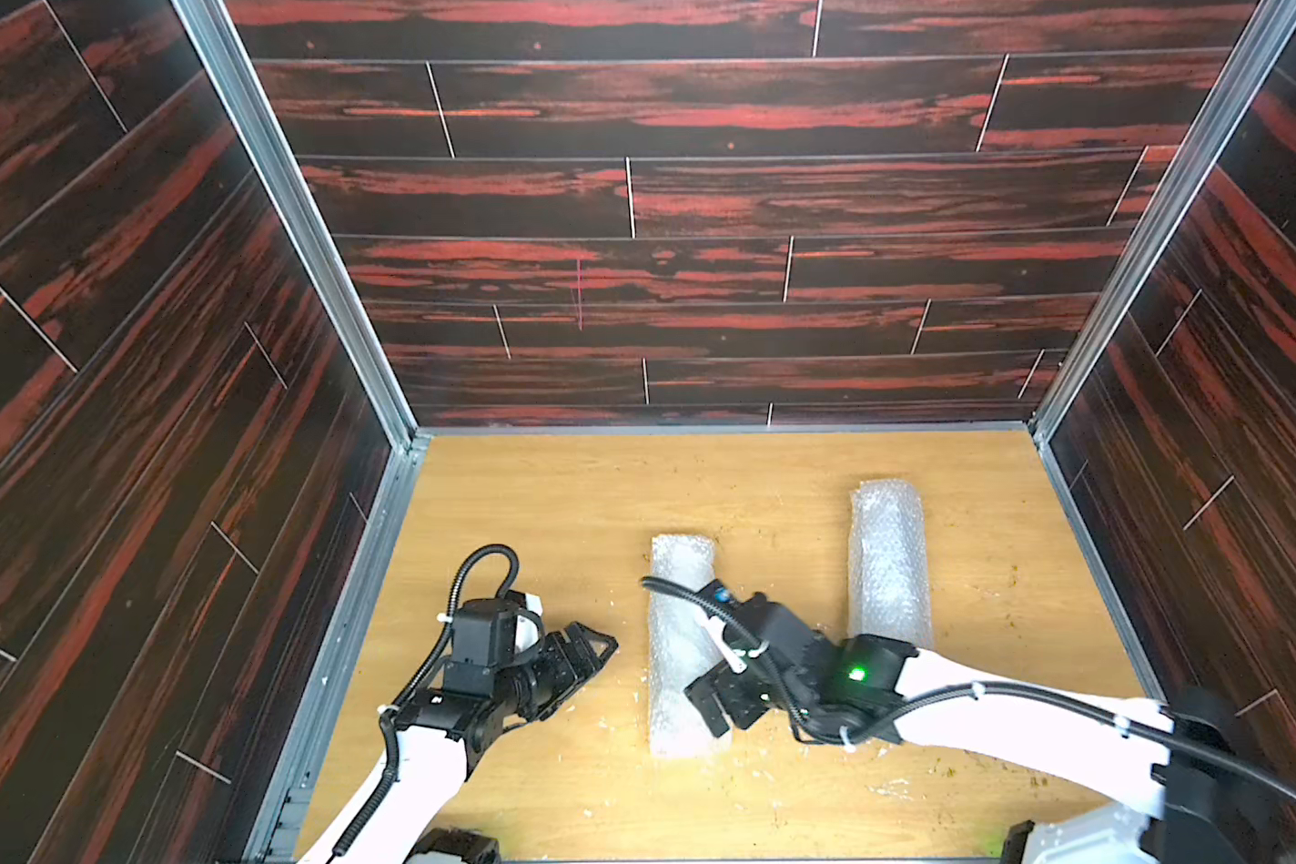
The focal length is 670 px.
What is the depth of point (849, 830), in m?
0.807
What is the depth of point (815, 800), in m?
0.833
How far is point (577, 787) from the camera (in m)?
0.841
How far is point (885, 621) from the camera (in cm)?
88.6
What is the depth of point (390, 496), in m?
1.184
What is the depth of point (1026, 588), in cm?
101.7
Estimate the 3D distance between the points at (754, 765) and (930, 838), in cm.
22.4
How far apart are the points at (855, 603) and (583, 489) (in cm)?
49.0
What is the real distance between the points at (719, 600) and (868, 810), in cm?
36.6
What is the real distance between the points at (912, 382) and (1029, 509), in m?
0.290
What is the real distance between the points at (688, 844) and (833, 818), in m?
0.179
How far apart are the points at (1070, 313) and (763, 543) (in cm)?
61.4
